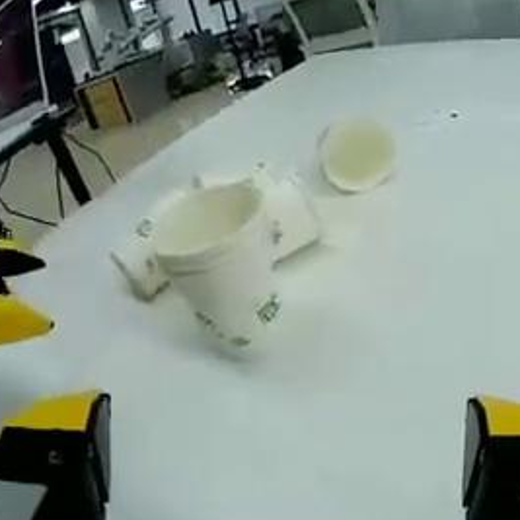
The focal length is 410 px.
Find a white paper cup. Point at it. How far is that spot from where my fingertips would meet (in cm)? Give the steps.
Where the fingertips would meet: pixel (317, 370), depth ≈ 12.8 cm
White paper cup: pixel (211, 261), depth ≈ 21.2 cm
Ahead = object depth - fingertip depth = 21.2 - 12.8 = 8.4 cm
Right of the fingertips ≈ -4.9 cm
Down from the fingertips ≈ -2.4 cm
Distance = sqrt(ahead^2 + right^2 + down^2) = sqrt(8.4^2 + (-4.9)^2 + (-2.4)^2) = 10.0 cm
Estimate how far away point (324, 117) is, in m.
0.662
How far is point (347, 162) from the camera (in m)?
0.410
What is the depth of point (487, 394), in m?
0.187
